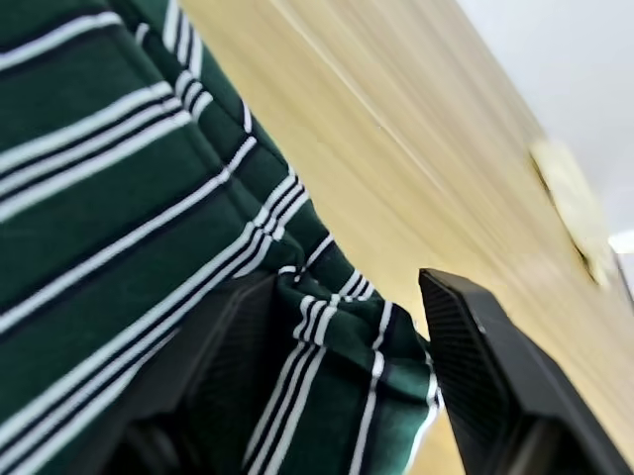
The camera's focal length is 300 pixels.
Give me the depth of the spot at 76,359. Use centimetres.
About 7.0 cm

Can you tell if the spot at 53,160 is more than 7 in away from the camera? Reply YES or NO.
NO

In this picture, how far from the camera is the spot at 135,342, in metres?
About 0.077 m

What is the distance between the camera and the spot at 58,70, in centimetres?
About 7.8 cm

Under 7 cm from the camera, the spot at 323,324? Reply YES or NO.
NO

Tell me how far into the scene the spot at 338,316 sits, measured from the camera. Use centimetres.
About 9.4 cm

